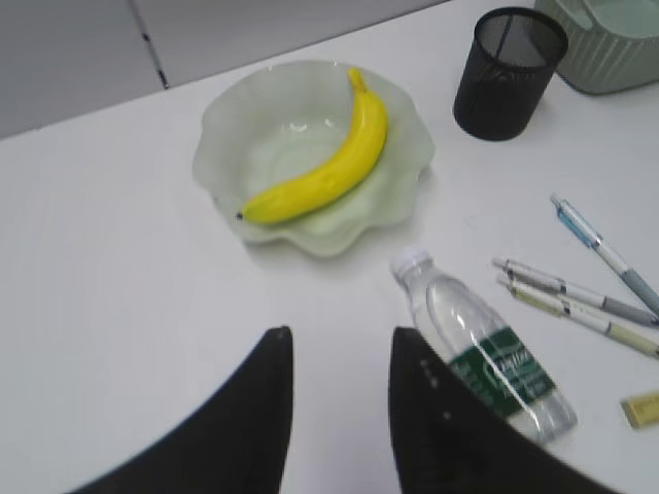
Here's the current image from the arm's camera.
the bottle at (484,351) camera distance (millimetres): 358
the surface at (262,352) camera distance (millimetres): 102
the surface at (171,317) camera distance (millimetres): 425
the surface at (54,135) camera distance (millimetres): 518
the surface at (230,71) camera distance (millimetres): 557
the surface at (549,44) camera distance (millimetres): 459
